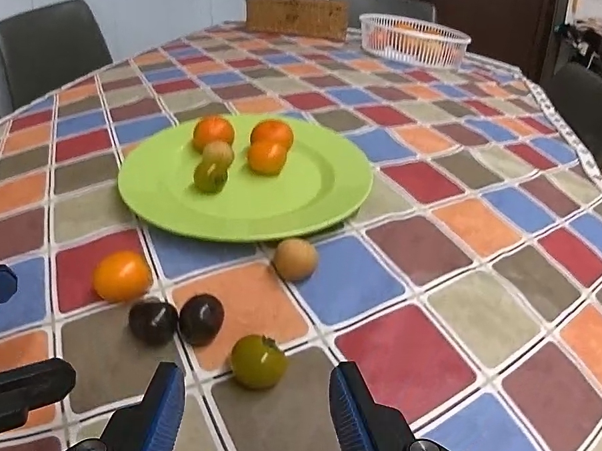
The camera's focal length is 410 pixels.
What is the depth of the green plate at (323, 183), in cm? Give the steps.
Real size ≈ 20.9 cm
Edge pixels: (118, 178), (372, 178)
Size in pixels = 372 - 118 = 254 px
Depth = focal length × real size / size in pixels = 410 × 20.9 / 254 = 33.7 cm
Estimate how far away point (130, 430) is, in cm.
8.6
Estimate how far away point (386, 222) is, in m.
0.31
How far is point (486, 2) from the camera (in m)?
1.65
